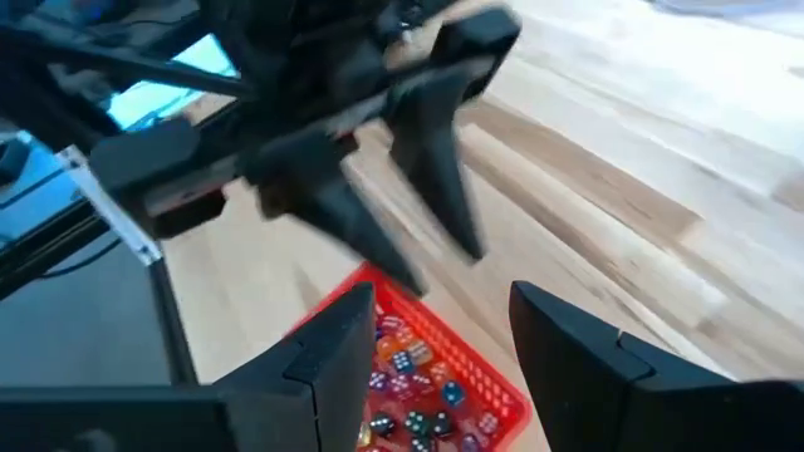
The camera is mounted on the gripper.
Please determine whether the die @ x=381, y=425 exceeds 10 inches in straight-line distance from the gripper's fingertips.
no
If I jog the gripper right, will it be heading away from the dice @ x=454, y=393?
no
Picture the gripper moving 6.8 inches forward the way it points: would its fingertips end up short of the dice @ x=454, y=393?
no
